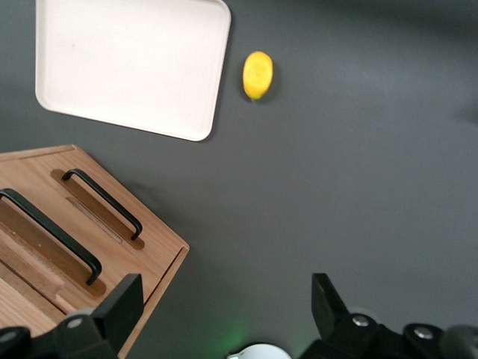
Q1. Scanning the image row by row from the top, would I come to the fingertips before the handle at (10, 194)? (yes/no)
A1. No.

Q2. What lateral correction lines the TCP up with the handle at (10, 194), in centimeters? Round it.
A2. Estimate: 29 centimeters to the left.

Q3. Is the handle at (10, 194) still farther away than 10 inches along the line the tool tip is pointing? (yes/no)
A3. No

